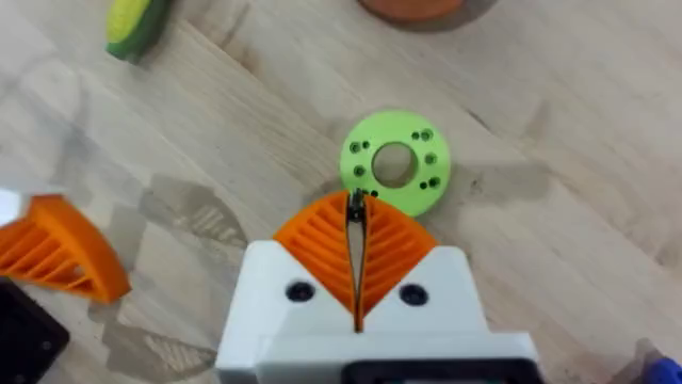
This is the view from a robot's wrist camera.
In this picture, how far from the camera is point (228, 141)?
34.2 cm

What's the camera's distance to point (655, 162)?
31.8 cm

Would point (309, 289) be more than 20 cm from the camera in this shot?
no

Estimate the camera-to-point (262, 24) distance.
33.5 cm

